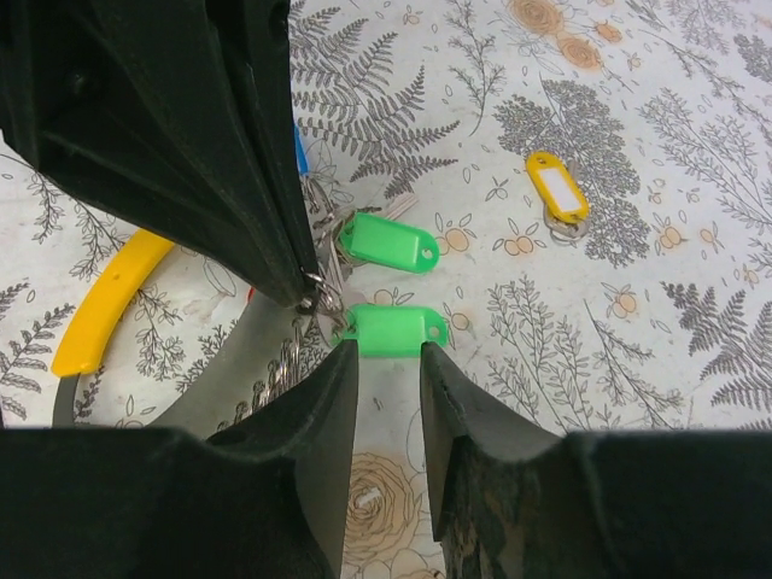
To grasp the yellow-tagged key seen at (x=561, y=196), the jaws have to slide right.
Looking through the camera, the yellow-tagged key seen at (x=561, y=196) is about 253 mm away.
In camera coordinates, the green tag seen at (x=384, y=241) has a depth of 217 mm.
